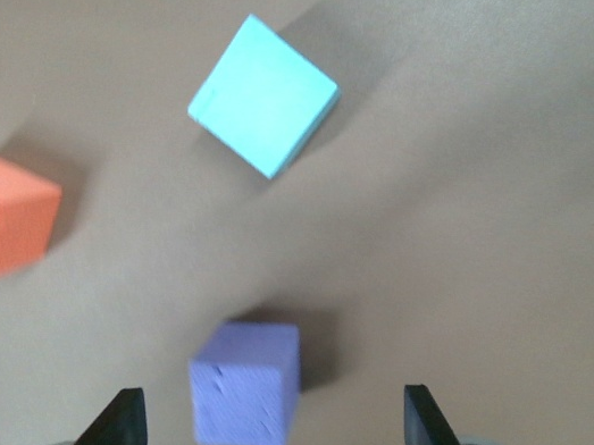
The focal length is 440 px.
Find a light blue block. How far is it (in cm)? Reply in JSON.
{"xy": [264, 99], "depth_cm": 23.4}
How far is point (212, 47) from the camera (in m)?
0.287
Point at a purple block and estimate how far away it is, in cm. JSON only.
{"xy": [247, 369], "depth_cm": 26.6}
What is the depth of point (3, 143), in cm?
32.4
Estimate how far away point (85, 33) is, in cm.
29.6
